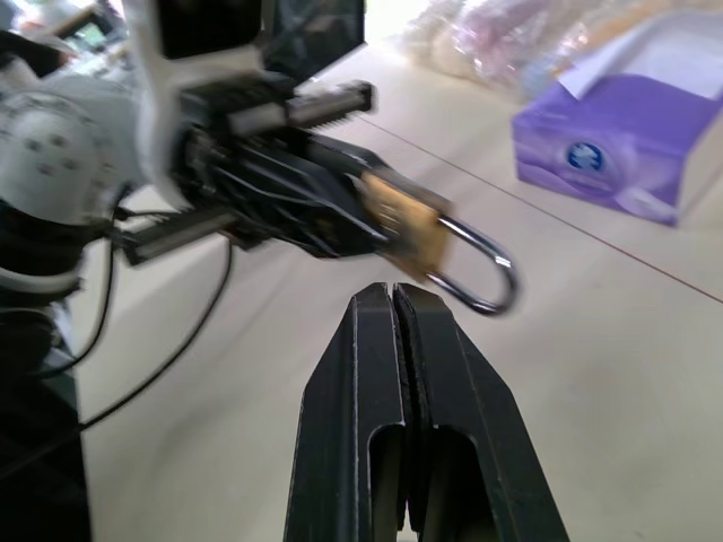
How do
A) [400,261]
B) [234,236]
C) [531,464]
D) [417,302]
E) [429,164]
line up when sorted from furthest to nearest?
1. [429,164]
2. [234,236]
3. [400,261]
4. [417,302]
5. [531,464]

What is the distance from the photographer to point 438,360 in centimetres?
6.8

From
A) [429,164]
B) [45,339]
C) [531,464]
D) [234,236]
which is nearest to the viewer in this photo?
[531,464]

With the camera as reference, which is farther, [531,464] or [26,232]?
[26,232]

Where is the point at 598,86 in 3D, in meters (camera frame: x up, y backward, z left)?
(0.123, -0.297, -0.163)

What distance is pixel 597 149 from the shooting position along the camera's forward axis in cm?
28.6

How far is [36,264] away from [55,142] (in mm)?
71

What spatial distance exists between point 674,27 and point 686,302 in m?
0.175

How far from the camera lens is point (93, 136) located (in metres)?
0.218

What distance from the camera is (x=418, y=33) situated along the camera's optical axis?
1.826 feet

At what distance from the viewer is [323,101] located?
162 millimetres

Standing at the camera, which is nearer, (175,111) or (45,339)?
(175,111)

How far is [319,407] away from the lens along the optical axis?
0.210 ft

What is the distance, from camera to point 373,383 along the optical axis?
0.064 meters

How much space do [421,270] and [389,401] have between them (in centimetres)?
5.7

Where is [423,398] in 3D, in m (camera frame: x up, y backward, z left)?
(-0.018, -0.063, -0.010)

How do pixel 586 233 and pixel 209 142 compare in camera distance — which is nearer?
pixel 209 142

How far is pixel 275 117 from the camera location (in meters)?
0.150

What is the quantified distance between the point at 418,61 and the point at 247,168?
458 millimetres

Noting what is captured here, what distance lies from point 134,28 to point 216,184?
0.060m

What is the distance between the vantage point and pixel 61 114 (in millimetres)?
212

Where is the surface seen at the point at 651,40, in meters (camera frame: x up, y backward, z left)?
(0.147, -0.283, -0.190)
